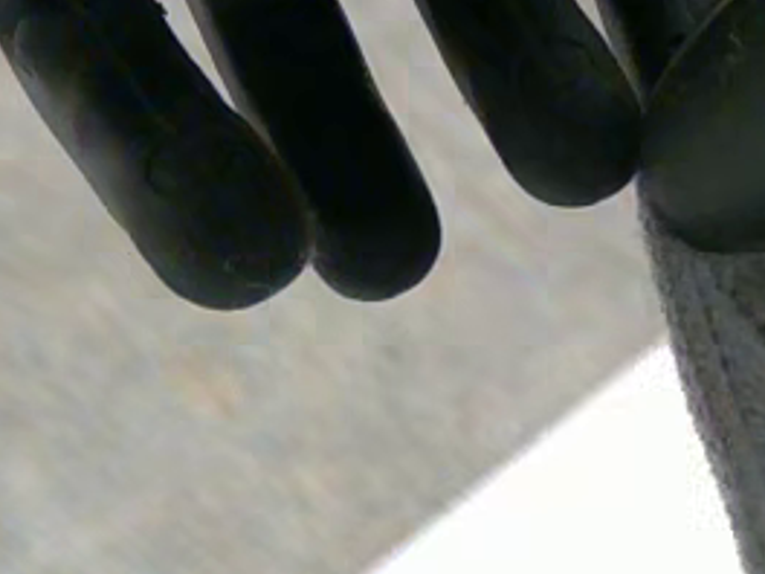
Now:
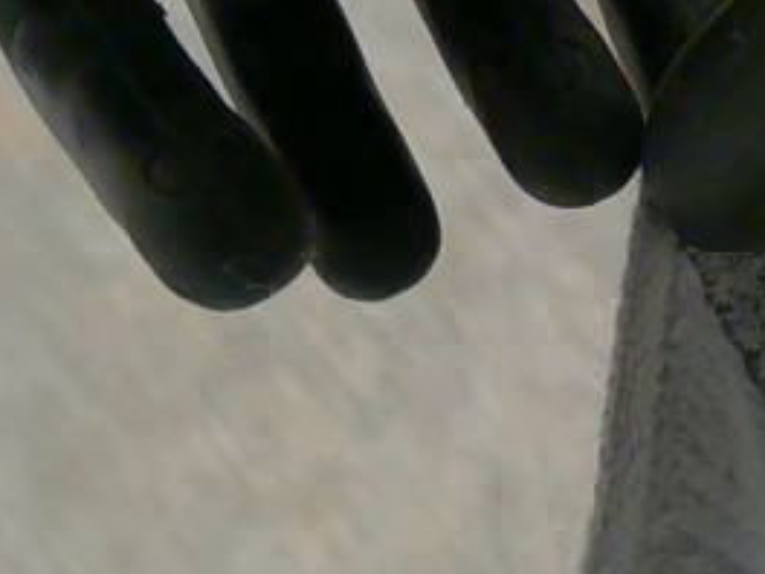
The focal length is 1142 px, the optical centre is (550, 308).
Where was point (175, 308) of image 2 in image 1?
[54, 160]
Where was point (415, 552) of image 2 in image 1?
[308, 409]
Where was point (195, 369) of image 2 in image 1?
[77, 223]
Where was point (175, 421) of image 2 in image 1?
[57, 276]
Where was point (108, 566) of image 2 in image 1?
out of view
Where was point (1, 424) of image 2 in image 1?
out of view
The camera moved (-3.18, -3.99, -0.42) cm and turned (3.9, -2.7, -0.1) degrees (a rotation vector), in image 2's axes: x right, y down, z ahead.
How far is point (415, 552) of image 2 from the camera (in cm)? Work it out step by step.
Same point in image 1: (308, 409)
Lens distortion: small
Without the rotation = (308, 409) rotated by (-3.9, 2.7, 0.1) degrees = (362, 486)
Disparity in y = 486 - 552 = -66 px
Pixels from centre = 486 - 308 = 178 px
Depth = (focal length * move down - pixels from centre * move ahead) / disparity = (1142 * (-3.99) - 178 * (-0.42)) / (-66) = (-4556.58 - (-74.76)) / (-66) = -4481.82 / (-66) = 67.9 cm
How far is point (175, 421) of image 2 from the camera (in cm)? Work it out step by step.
Same point in image 1: (57, 276)
Lens distortion: small
Without the rotation = (57, 276) rotated by (-3.9, 2.7, 0.1) degrees = (119, 353)
Disparity in y = 353 - 421 = -68 px
Pixels from centre = 353 - 308 = 45 px
Depth = (focal length * move down - pixels from centre * move ahead) / disparity = (1142 * (-3.99) - 45 * (-0.42)) / (-68) = (-4556.58 - (-18.9)) / (-68) = -4537.68 / (-68) = 66.7 cm
